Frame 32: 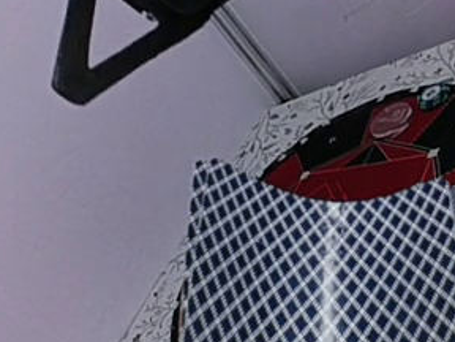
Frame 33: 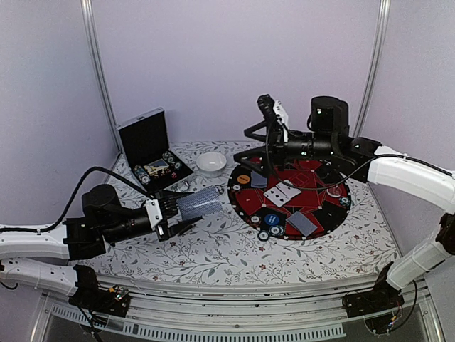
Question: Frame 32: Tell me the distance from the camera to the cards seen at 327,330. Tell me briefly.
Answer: Maybe 10 centimeters.

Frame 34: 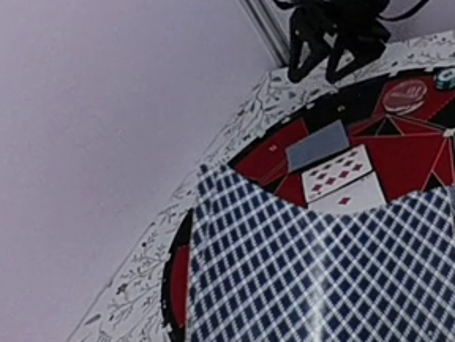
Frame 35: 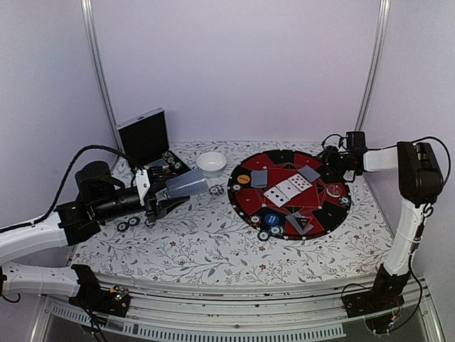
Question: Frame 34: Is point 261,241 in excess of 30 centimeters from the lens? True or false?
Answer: False

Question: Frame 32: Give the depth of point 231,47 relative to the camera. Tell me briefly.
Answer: I'd estimate 98 centimeters.

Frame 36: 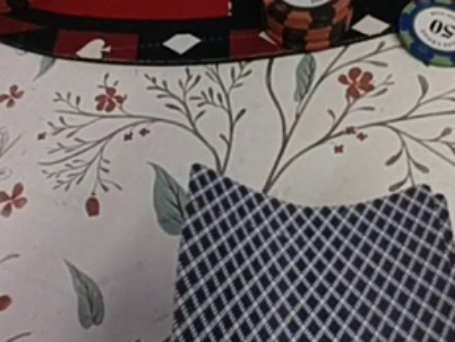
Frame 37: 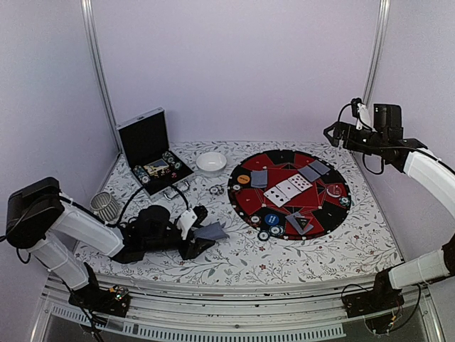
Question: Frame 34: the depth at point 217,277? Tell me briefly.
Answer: Looks like 11 centimeters.

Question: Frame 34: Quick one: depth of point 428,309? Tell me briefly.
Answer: That's 9 centimeters.

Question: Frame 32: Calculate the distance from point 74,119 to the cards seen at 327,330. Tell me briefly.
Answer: Close to 71 centimeters.

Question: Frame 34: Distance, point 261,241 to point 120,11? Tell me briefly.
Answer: roughly 72 centimeters

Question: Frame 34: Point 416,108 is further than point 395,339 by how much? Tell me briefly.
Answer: Around 54 centimeters, I think.

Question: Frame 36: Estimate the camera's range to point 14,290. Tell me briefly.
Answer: Estimated at 18 centimeters.

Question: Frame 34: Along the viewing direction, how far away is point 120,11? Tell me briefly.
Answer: 77 centimeters or so.

